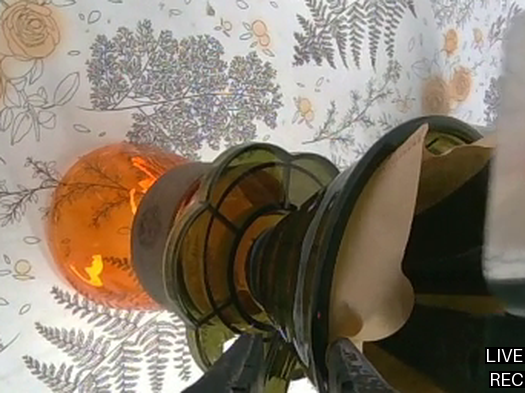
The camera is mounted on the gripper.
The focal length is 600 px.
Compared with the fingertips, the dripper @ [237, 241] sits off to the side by 2.0 centimeters to the left.
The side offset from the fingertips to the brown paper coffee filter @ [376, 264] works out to 2.0 centimeters to the right.
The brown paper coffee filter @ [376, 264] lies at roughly 14.5 centimeters from the camera.
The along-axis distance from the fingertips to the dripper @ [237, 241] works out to 5.5 centimeters.
